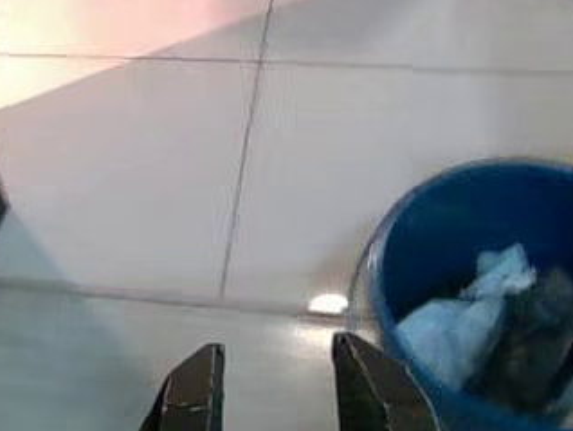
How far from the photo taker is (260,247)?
100.3 centimetres

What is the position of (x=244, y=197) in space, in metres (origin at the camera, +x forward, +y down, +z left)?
(1.059, -0.025, 0.061)

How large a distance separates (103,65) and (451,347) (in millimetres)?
785

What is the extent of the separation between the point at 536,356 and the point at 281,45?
29.40 inches

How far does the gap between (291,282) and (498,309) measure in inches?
11.78

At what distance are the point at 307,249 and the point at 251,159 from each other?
0.183m

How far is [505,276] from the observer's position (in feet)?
2.517

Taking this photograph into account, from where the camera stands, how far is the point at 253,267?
0.983 meters

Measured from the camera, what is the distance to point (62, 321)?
0.914m

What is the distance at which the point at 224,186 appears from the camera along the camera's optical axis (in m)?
1.070

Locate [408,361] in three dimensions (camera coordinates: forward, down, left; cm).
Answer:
(60.3, 11.8, -9.7)

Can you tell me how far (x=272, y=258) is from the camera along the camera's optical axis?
99.3cm

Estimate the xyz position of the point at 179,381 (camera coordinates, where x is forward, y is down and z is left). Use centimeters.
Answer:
(9.3, 2.1, 1.4)

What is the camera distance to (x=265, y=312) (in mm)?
937

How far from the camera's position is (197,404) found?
8.7 cm

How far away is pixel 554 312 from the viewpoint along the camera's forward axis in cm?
71.9
